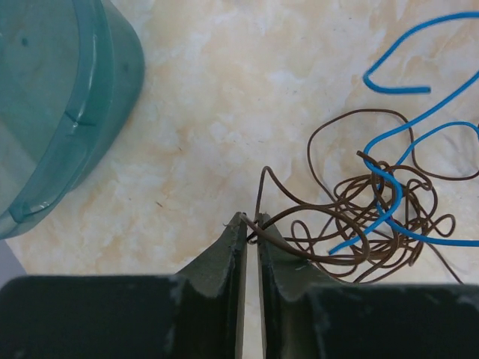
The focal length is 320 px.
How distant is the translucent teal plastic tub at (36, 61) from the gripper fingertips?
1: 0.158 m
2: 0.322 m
2
